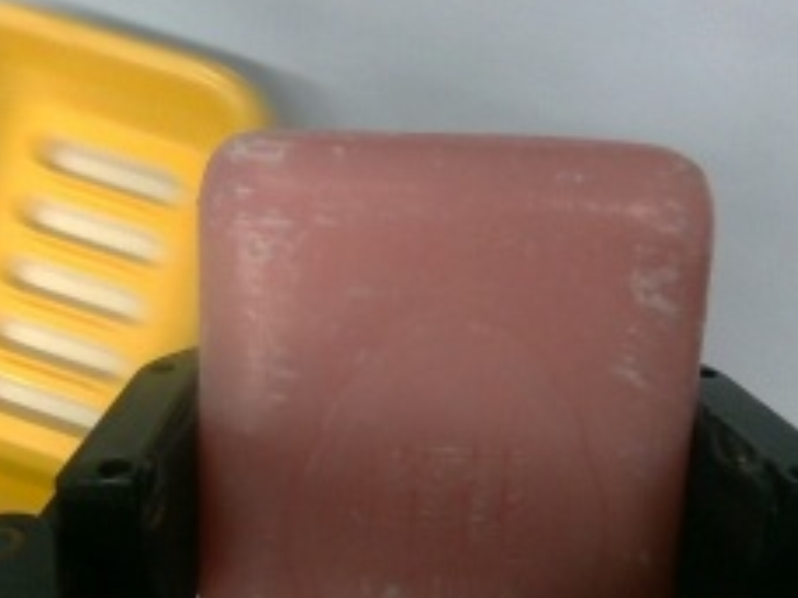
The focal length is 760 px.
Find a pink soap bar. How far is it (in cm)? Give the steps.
Position in the image: (456, 278)
Edges: (204, 461), (684, 461)
Size in the image = 684 − 204 = 480 px
Physical size ≈ 4.5 cm
Depth = focal length × physical size / size in the image = 760 × 4.5 / 480 = 7.1 cm
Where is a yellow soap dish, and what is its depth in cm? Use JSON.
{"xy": [22, 278], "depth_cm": 21.4}
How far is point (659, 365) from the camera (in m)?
0.068
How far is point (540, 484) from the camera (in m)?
0.069
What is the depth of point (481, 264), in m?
0.066
